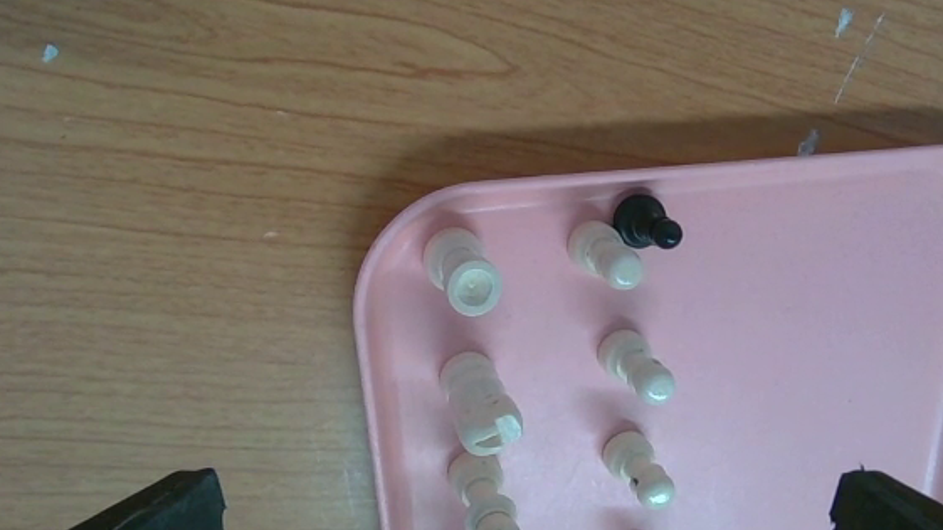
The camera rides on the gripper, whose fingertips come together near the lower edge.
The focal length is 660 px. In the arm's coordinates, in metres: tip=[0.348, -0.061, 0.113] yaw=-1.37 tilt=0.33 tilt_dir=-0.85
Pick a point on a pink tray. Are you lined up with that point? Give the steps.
Pink tray: at (826, 303)
Going straight down, the gripper lands at: (428, 308)
Gap right in the image ≈ 0.134 m
Gap up in the image ≈ -0.011 m
Image right, in the arm's axes = (cos(yaw), sin(yaw)) = (cos(-1.37), sin(-1.37)) = (0.199, -0.980)
Image up, in the arm's axes = (-sin(yaw), cos(yaw)) = (0.980, 0.199)
Move = gap right × image right + gap up × image up = 0.134 × (0.199, -0.980) + (-0.011) × (0.980, 0.199) = (0.016, -0.134) m
New position = tip + move = (0.348, -0.061) + (0.016, -0.134) = (0.364, -0.195) m
Length of the move = √(0.016² + (-0.134)²) = 0.135 m
Lined up (within 0.02 m)? 0.135 ≥ 0.02, so no
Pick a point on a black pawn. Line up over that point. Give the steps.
Black pawn: at (642, 224)
Going straight down, the gripper lands at: (428, 308)
Gap right in the image ≈ 0.059 m
Gap up in the image ≈ 0.023 m
Image right, in the arm's axes = (cos(yaw), sin(yaw)) = (cos(-1.37), sin(-1.37)) = (0.199, -0.980)
Image up, in the arm's axes = (-sin(yaw), cos(yaw)) = (0.980, 0.199)
Move = gap right × image right + gap up × image up = 0.059 × (0.199, -0.980) + 0.023 × (0.980, 0.199) = (0.034, -0.053) m
New position = tip + move = (0.348, -0.061) + (0.034, -0.053) = (0.382, -0.114) m
Length of the move = √(0.034² + (-0.053)²) = 0.063 m
Already lined up (within 0.02 m)? 0.063 ≥ 0.02, so no
